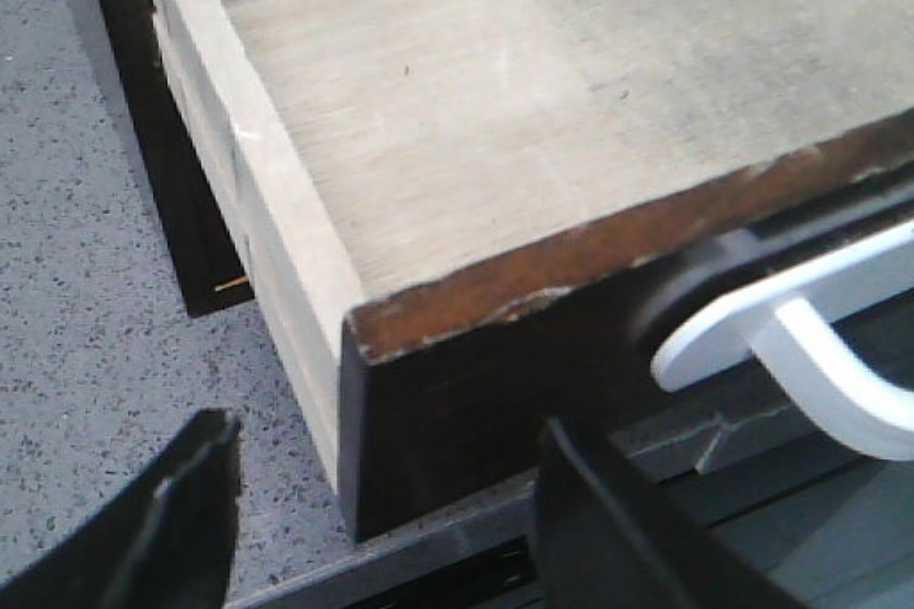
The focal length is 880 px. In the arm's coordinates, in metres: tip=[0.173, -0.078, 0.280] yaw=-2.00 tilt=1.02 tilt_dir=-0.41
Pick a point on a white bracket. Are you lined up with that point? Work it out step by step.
White bracket: at (775, 321)
Spot straight below the gripper: below the image
Offset right in the image ≈ 0.068 m
Offset up in the image ≈ 0.037 m
Image right, in the arm's axes = (cos(yaw), sin(yaw)) = (cos(-2.00), sin(-2.00)) = (-0.416, -0.909)
Image up, in the arm's axes = (-sin(yaw), cos(yaw)) = (0.909, -0.416)
Move = offset right * image right + offset up * image up = 0.068 * (-0.416, -0.909) + 0.037 * (0.909, -0.416) = (0.005, -0.077) m
Goal = tip + move = (0.173, -0.078) + (0.005, -0.077) = (0.178, -0.155) m
Distance to move = sqrt(0.005^2 + (-0.077)^2) = 0.077 m
Lined up (within 0.02 m)? 0.077 >= 0.02, so no
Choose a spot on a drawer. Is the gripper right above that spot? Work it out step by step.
Drawer: at (483, 73)
Spot straight below the gripper: below the image
Offset right in the image ≈ 0.027 m
Offset up in the image ≈ 0.145 m
Image right, in the arm's axes = (cos(yaw), sin(yaw)) = (cos(-2.00), sin(-2.00)) = (-0.416, -0.909)
Image up, in the arm's axes = (-sin(yaw), cos(yaw)) = (0.909, -0.416)
Move = offset right * image right + offset up * image up = 0.027 * (-0.416, -0.909) + 0.145 * (0.909, -0.416) = (0.121, -0.085) m
Goal = tip + move = (0.173, -0.078) + (0.121, -0.085) = (0.294, -0.163) m
Distance to move = sqrt(0.121^2 + (-0.085)^2) = 0.148 m
Lined up (within 0.02 m)? 0.148 >= 0.02, so no
